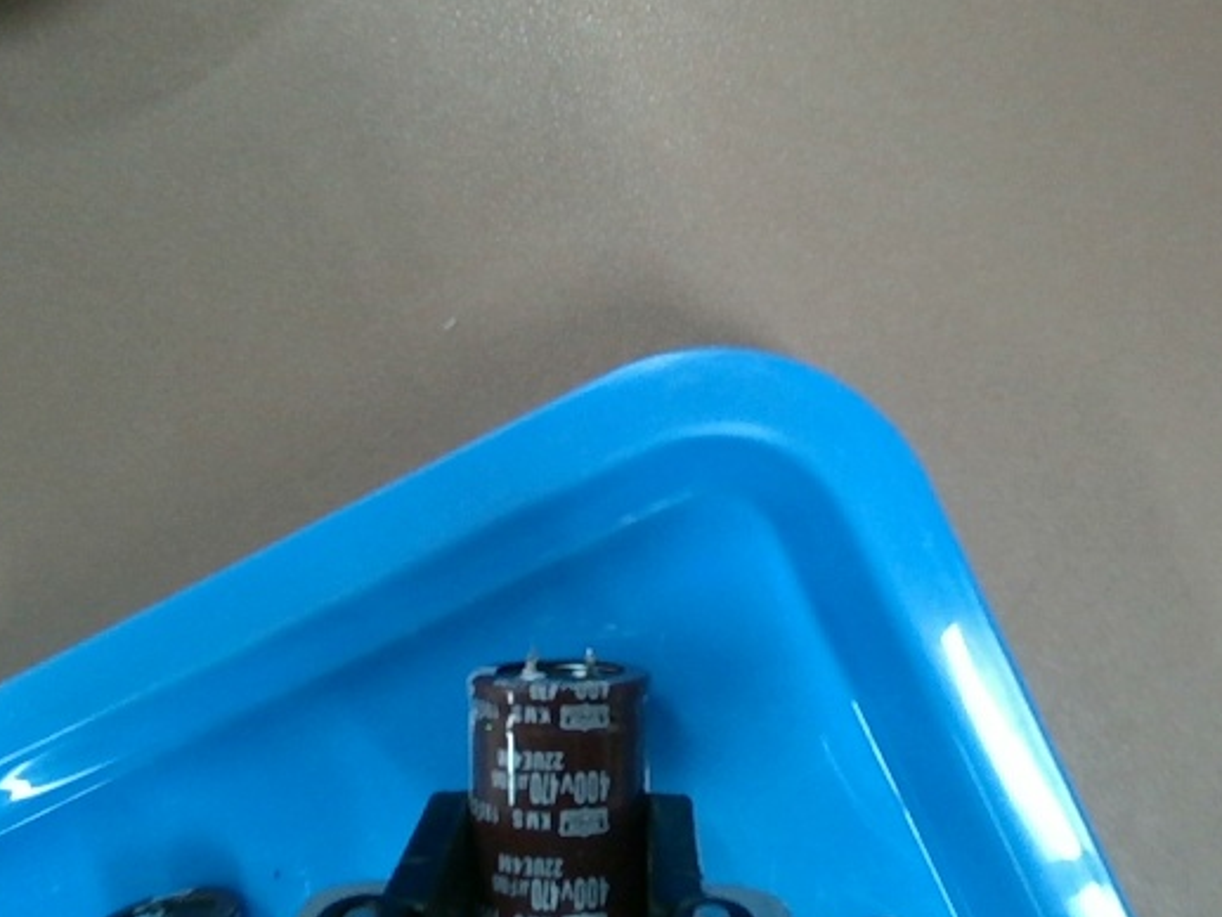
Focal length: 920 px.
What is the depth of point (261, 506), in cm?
18.1
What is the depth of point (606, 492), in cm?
15.1
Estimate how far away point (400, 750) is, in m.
0.180
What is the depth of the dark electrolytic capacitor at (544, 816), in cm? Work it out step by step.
True span ~ 2.8 cm
Edge pixels: (471, 816), (644, 816)
Apparent span = 644 - 471 = 173 px
Depth = focal length * true span / apparent span = 920 * 2.8 / 173 = 14.9 cm
